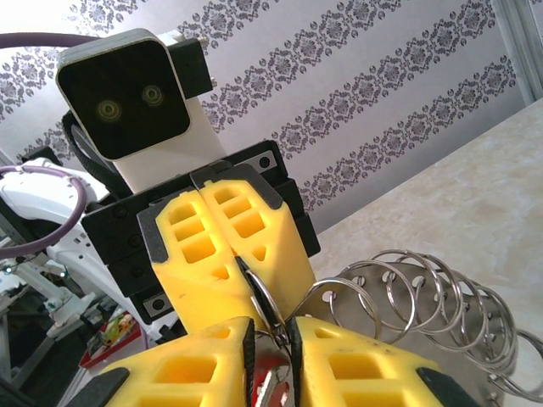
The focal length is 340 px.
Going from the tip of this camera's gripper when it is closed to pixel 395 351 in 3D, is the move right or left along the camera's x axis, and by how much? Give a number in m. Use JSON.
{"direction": "right", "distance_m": 0.026}

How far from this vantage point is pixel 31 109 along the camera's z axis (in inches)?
26.20

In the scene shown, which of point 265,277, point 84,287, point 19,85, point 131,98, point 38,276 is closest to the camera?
point 265,277

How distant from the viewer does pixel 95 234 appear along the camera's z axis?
149 mm

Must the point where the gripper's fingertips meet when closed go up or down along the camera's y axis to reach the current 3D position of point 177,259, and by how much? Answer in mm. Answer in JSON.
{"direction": "up", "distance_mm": 18}

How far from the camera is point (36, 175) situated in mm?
374

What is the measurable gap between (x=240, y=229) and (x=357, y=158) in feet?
2.19

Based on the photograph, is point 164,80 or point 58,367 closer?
point 164,80

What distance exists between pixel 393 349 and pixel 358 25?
708 millimetres

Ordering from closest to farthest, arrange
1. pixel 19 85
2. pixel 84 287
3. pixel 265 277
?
pixel 265 277
pixel 19 85
pixel 84 287

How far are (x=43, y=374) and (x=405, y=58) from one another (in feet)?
11.13

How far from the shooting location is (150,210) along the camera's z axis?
13.8cm

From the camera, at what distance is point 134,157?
0.16 m

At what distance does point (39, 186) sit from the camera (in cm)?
35.3

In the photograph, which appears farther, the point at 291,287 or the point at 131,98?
the point at 131,98

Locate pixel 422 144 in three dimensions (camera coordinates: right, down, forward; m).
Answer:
(0.335, -0.139, 0.739)

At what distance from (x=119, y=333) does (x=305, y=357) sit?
3.263ft

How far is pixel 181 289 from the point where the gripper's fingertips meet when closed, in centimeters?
3.3

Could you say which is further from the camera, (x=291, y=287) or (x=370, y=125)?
(x=370, y=125)

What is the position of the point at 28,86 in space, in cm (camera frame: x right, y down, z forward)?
(-47.9, -23.7, 65.0)

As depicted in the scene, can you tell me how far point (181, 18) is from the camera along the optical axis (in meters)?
0.62

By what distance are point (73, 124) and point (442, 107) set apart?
722 mm

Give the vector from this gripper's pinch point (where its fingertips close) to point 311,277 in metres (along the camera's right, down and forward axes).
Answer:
(0.014, -0.010, 0.029)

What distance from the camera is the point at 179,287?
0.347 feet

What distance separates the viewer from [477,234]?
0.48m

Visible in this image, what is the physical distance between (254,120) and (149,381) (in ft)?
2.22

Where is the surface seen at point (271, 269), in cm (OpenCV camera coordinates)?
(0.0, 1.9, 10.1)
